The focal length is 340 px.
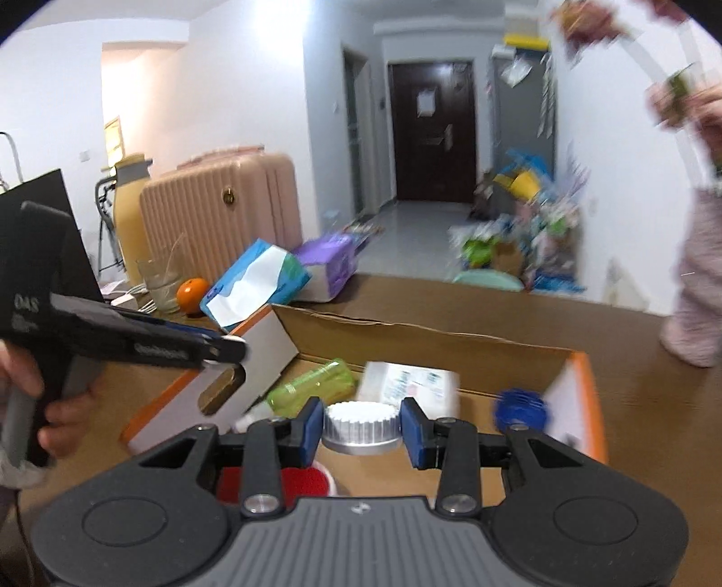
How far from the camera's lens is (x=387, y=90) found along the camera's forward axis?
3767mm

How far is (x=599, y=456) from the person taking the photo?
16.5 centimetres

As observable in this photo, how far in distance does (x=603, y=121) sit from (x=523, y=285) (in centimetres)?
113.0

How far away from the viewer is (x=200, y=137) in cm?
263.9

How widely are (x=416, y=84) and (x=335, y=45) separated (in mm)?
1598

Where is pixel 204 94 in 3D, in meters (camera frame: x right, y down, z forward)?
(-1.506, -2.216, 2.384)

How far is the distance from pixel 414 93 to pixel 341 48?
1.499 metres

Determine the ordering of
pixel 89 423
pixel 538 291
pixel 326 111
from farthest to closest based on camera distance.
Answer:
pixel 326 111 → pixel 538 291 → pixel 89 423

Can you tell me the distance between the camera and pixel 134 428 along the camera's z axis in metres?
0.214

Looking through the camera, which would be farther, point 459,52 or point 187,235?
point 459,52

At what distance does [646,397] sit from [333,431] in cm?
37.7

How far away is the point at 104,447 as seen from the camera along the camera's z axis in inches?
10.89

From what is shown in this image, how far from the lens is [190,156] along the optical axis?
9.095 ft

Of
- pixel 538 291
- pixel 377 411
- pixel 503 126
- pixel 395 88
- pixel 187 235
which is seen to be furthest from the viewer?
pixel 395 88

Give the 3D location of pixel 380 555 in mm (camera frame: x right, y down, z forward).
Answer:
(3, 36, 43)

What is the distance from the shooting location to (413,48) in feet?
10.812

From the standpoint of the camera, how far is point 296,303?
0.528 m

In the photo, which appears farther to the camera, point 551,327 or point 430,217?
point 430,217

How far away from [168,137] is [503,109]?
3.284m

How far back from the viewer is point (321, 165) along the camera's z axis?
106.64 inches

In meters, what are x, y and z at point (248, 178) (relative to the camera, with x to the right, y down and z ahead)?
(-0.171, -0.222, 0.452)

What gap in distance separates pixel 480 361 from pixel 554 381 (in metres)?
0.078

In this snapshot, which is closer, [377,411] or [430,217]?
[377,411]
